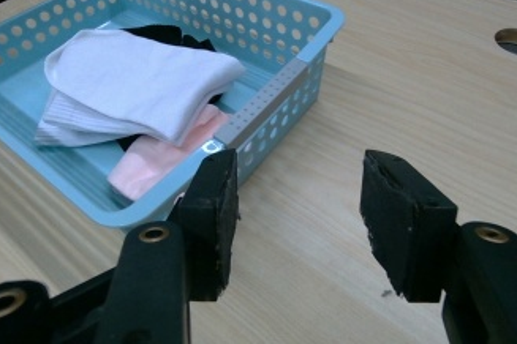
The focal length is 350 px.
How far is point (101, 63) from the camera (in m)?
0.270
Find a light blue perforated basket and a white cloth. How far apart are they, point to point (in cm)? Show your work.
Light blue perforated basket: at (266, 24), depth ≈ 29.2 cm
White cloth: at (136, 84), depth ≈ 26.6 cm
Difference in the image plane ≈ 11.5 cm
Depth difference = 29.2 − 26.6 = 2.6 cm
Distance = √(difference in the image plane² + depth difference²) = √(11.5² + 2.6²) = 11.8 cm
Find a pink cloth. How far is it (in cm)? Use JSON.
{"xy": [152, 157], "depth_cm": 25.2}
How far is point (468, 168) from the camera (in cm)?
26.2
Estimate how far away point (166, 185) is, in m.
0.162
